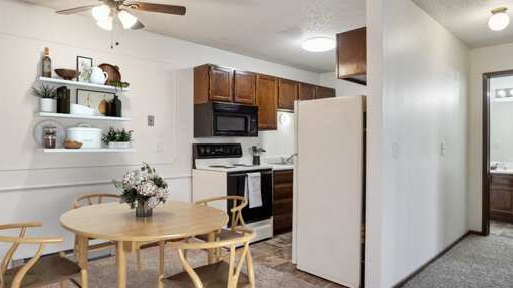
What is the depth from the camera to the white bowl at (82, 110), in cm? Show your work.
Opposite edges: (70, 109), (95, 111)
Actual size parallel to the image plane ≈ 23.4 cm
Size in the image = √((95 − 70)² + (111 − 109)²) = 25 px
Focal length ≈ 350 px
Distance = focal length × actual size / size in the image = 350 × 23.4 / 25 = 327.6 cm
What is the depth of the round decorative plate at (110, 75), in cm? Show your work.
Opposite edges: (98, 67), (119, 67)
Actual size parallel to the image plane ≈ 21.4 cm
Size in the image = 119 − 98 = 21 px
Distance = focal length × actual size / size in the image = 350 × 21.4 / 21 = 356.7 cm
